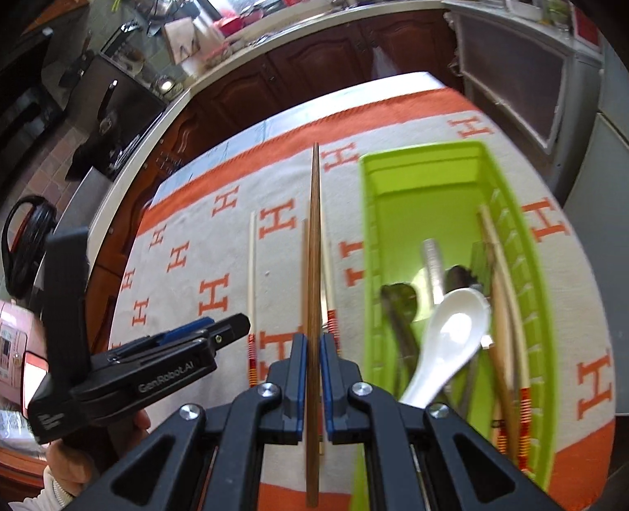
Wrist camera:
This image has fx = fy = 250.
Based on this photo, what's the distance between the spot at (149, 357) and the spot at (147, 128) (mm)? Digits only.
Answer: 1011
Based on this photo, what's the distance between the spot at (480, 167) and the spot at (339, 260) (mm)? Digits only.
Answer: 159
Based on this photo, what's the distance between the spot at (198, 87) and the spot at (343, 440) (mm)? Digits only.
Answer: 1166
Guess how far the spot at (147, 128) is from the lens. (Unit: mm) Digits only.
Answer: 729
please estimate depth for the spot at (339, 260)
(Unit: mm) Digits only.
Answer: 221
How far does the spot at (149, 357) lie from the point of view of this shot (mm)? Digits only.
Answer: 103
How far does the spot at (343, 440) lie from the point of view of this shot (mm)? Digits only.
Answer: 63
